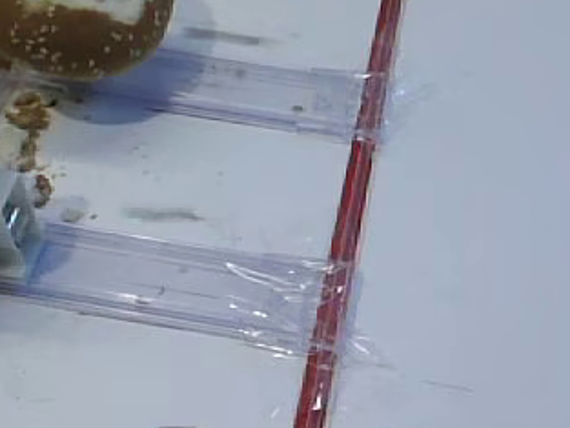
The photo places the red strip at x=363, y=155 at a depth of 15.1 inches.
The straight-line distance between the spot at pixel x=357, y=86 and the red strip at x=363, y=155 is 1.7 inches.
When the spot at pixel x=339, y=193 and the spot at pixel x=195, y=26 are compared by camera distance, the farther is the spot at pixel x=195, y=26.
Between the spot at pixel x=339, y=193 and the spot at pixel x=19, y=2, the distance is 5.7 inches.
The distance separating the spot at pixel x=337, y=264 and the spot at pixel x=195, y=26 is roughly 6.0 inches.
A string stretched from the spot at pixel x=388, y=261 to the spot at pixel x=416, y=183 would measure 1.7 inches.
